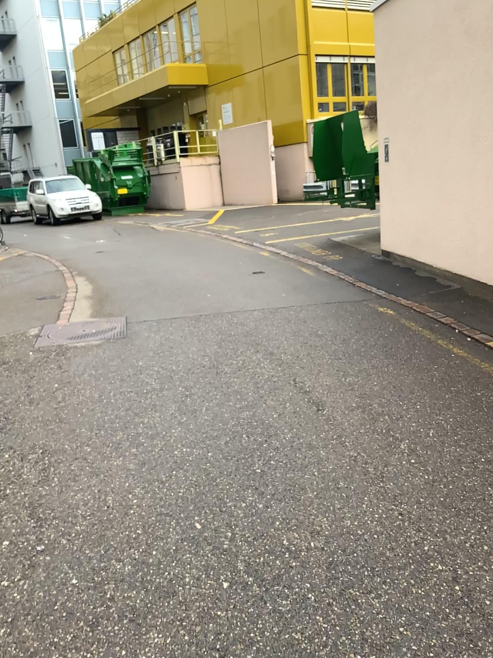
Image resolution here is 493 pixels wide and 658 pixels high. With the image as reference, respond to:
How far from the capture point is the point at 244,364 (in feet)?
15.1

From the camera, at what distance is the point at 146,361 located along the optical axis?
4783mm

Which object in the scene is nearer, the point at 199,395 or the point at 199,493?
the point at 199,493

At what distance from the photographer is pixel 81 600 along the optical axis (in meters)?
2.23

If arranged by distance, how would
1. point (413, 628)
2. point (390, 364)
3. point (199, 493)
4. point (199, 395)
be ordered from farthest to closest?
1. point (390, 364)
2. point (199, 395)
3. point (199, 493)
4. point (413, 628)

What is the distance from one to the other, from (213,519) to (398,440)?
3.91 ft

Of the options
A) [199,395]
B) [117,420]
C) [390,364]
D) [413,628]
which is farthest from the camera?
[390,364]

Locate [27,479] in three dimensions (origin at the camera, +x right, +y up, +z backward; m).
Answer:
(-1.12, -0.77, -3.10)

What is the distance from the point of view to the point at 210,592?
2220 millimetres

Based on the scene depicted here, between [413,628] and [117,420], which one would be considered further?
[117,420]

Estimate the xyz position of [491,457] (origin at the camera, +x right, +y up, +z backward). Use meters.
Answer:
(1.25, -0.66, -3.06)

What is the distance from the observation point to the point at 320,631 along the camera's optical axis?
6.61 ft

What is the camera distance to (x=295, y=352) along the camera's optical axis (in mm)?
4797

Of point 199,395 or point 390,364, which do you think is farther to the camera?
point 390,364

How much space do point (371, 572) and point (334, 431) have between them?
1218 millimetres

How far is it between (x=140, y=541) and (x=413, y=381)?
7.61 feet

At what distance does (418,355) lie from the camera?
4625mm

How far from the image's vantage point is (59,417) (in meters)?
3.85

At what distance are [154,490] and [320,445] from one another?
0.94m

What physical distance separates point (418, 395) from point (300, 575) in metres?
1.93

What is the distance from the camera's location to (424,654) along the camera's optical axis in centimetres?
190

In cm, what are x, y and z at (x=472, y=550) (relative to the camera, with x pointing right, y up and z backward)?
(89, -87, -236)

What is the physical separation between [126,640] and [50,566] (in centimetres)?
55
